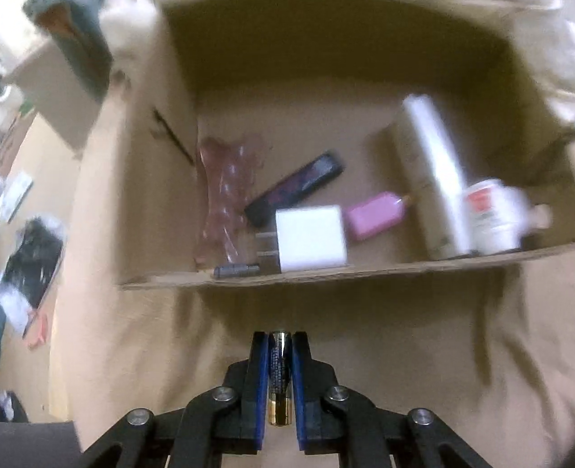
> From this vantage point, how far off is the pink bottle seen at (x=375, y=217)?
1. 12 centimeters
2. 18 centimeters
2
> I want to know how far the black bar seen at (x=296, y=186) is from the camera.
1. 19 centimeters
2. 28 centimeters
1
> What's the range from the camera to the white charger block seen at (x=312, y=244)?
1. 32 centimeters
2. 16 centimeters
2
> Next: the white jar seen at (x=491, y=220) or the spot at (x=318, y=105), which is closer to the camera?
1. the spot at (x=318, y=105)
2. the white jar seen at (x=491, y=220)
2
